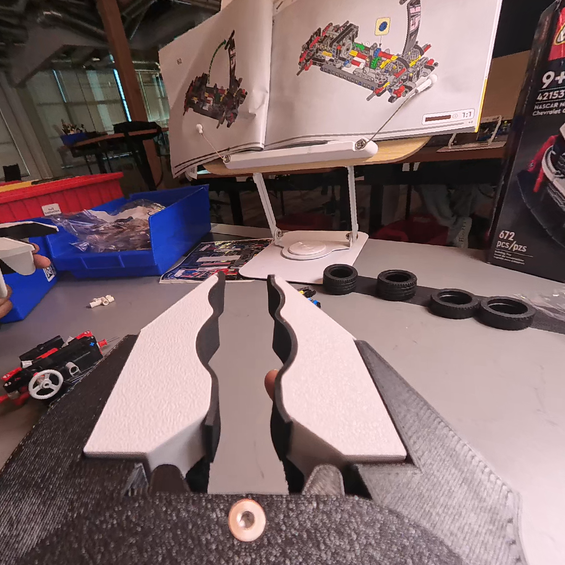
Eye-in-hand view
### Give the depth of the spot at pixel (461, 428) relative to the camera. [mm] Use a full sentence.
Seen from the camera, the spot at pixel (461, 428) lies at a depth of 218 millimeters.

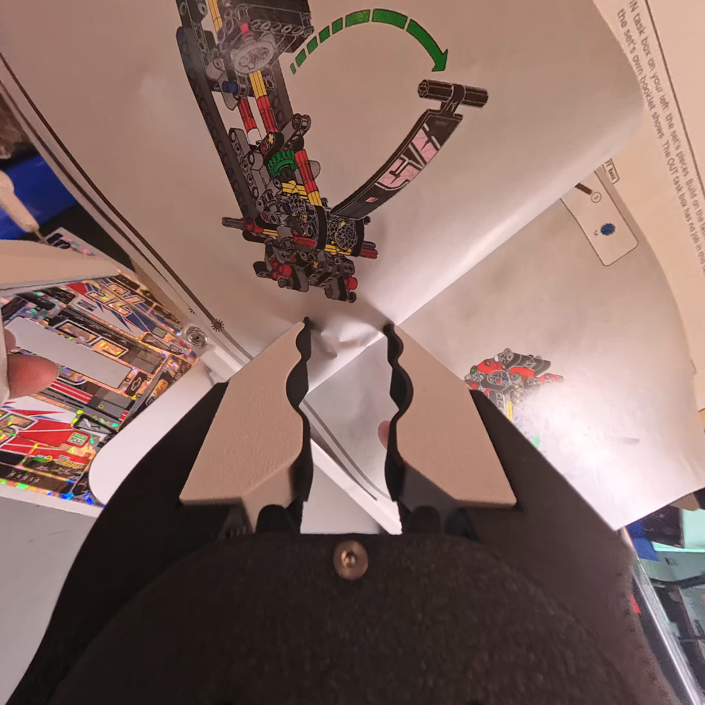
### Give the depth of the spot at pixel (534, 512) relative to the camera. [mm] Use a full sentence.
Seen from the camera, the spot at pixel (534, 512) lies at a depth of 60 millimeters.

